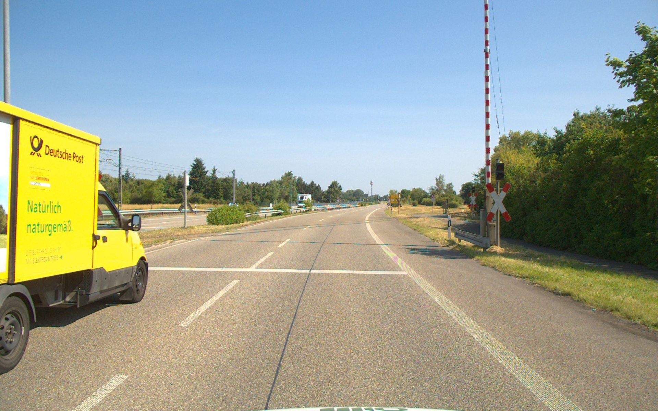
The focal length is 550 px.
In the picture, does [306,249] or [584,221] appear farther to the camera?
[584,221]

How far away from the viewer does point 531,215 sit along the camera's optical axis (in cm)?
2776

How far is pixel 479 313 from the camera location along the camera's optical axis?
7813 mm

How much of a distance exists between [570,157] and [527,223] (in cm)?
587

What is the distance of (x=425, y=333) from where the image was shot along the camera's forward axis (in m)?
6.58

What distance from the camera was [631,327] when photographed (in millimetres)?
7087

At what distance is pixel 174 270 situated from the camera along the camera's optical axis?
12.3 metres

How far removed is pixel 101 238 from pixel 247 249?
35.3ft

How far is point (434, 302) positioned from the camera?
881 centimetres

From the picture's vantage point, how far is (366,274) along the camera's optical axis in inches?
466

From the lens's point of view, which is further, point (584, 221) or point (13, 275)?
point (584, 221)

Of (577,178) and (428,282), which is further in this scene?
(577,178)

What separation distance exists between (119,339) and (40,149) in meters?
2.18

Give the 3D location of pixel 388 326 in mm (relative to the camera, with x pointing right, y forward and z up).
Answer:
(679, 6928, -1490)

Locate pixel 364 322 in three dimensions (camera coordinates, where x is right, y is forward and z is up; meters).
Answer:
(0.39, 7.19, -1.48)

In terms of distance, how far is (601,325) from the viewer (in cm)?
720

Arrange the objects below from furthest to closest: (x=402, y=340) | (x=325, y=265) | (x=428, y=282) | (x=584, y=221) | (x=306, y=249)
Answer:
(x=584, y=221), (x=306, y=249), (x=325, y=265), (x=428, y=282), (x=402, y=340)

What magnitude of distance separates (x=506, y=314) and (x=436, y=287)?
92.7 inches

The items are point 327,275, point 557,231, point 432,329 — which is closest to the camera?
point 432,329

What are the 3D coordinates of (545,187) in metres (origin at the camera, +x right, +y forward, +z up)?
(10.00, 26.28, 0.66)

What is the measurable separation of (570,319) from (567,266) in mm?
7562

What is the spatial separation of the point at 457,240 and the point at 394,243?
2561 mm

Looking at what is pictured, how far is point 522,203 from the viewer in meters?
29.0
